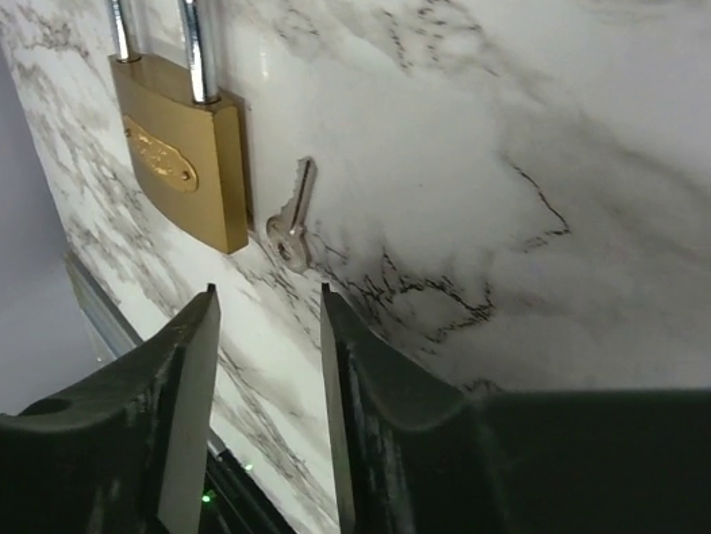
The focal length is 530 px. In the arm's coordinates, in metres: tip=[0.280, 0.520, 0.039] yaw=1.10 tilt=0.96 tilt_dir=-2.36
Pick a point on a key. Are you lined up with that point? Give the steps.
Key: at (285, 227)
Where the gripper would land, going straight down: (320, 278)
Gap right in the image ≈ -0.014 m
Gap up in the image ≈ 0.011 m
Image right, in the arm's axes = (cos(yaw), sin(yaw)) = (cos(1.10), sin(1.10)) = (0.454, 0.891)
Image up, in the arm's axes = (-sin(yaw), cos(yaw)) = (-0.891, 0.454)
Move = gap right · image right + gap up · image up = -0.014 · (0.454, 0.891) + 0.011 · (-0.891, 0.454) = (-0.016, -0.007) m
New position = tip + move = (0.280, 0.520) + (-0.016, -0.007) = (0.264, 0.513) m
Length of the move = √((-0.016)² + (-0.007)²) = 0.017 m
Lined up (within 0.02 m)? 0.017 < 0.02, so yes
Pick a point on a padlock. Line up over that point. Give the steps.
Padlock: at (181, 122)
Where the gripper would land, going straight down: (320, 278)
Gap right in the image ≈ -0.043 m
Gap up in the image ≈ 0.040 m
Image right, in the arm's axes = (cos(yaw), sin(yaw)) = (cos(1.10), sin(1.10)) = (0.454, 0.891)
Image up, in the arm's axes = (-sin(yaw), cos(yaw)) = (-0.891, 0.454)
Move = gap right · image right + gap up · image up = -0.043 · (0.454, 0.891) + 0.040 · (-0.891, 0.454) = (-0.055, -0.020) m
New position = tip + move = (0.280, 0.520) + (-0.055, -0.020) = (0.225, 0.500) m
Length of the move = √((-0.055)² + (-0.020)²) = 0.059 m
Lined up before moving (within 0.02 m)? 0.059 ≥ 0.02, so no
